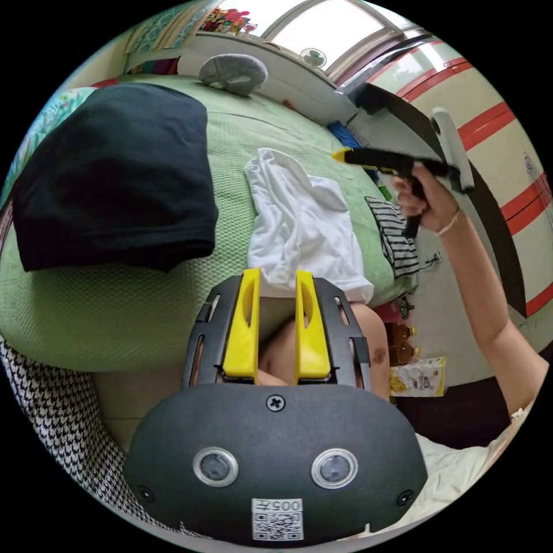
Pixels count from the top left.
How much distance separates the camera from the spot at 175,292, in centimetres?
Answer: 18.1 centimetres
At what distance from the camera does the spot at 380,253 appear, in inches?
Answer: 19.8 inches
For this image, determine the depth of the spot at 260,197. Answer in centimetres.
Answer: 26.6 centimetres
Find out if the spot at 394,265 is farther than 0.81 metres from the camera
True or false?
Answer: false
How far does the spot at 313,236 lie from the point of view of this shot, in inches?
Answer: 12.3 inches
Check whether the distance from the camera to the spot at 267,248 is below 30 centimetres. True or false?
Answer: true
